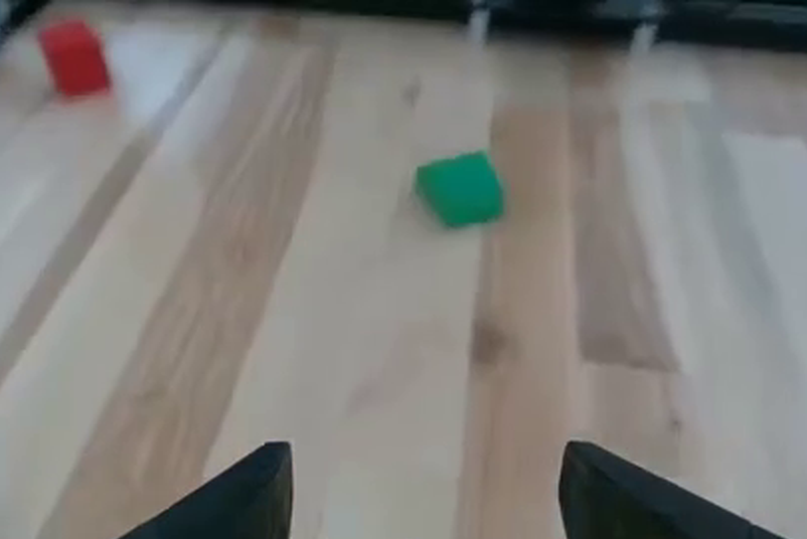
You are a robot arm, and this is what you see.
(1) Poking the red block at (70, 40) so it moves toward the image's vertical centre line: left or right side?
Solution: Left.
(2) Would the horizontal pixel coordinate of the centre be smaller than that of the red block at (70, 40)?
Solution: No.
